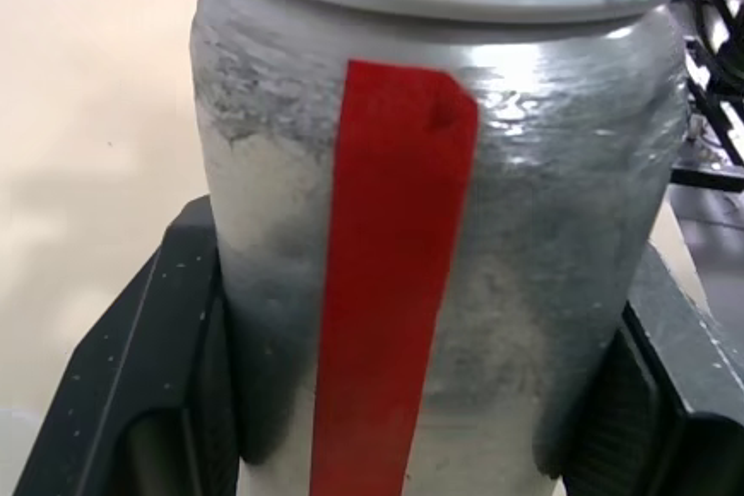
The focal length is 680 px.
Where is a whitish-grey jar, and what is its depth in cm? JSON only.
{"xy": [478, 182], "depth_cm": 5.4}
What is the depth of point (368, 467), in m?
0.067
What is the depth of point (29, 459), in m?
0.058
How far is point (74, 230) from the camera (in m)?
0.353
